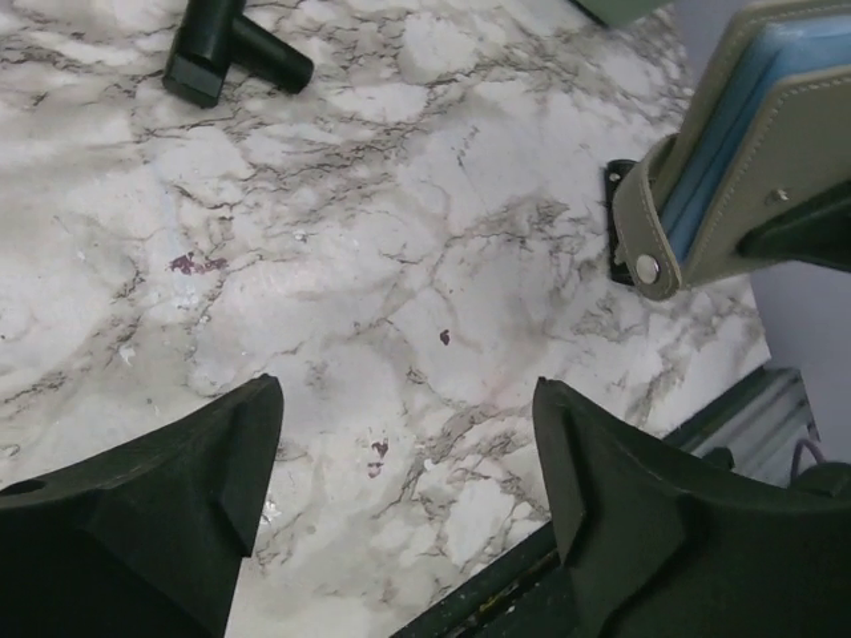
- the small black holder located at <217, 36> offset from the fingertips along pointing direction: 175 mm
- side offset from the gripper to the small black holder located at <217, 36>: left 92 mm
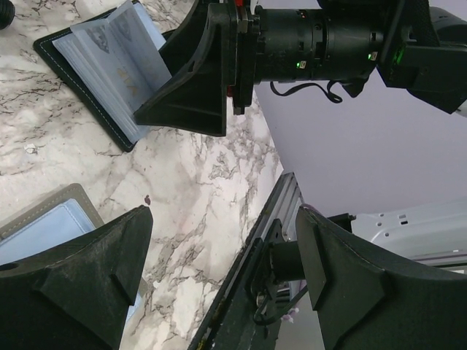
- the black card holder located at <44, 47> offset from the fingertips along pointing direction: 123 mm
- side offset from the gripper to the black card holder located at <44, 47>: left 131 mm
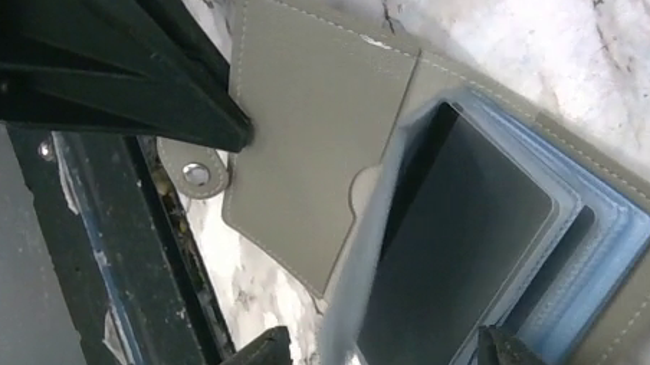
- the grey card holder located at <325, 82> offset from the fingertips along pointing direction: 79 mm
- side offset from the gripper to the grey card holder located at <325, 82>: left 20 mm
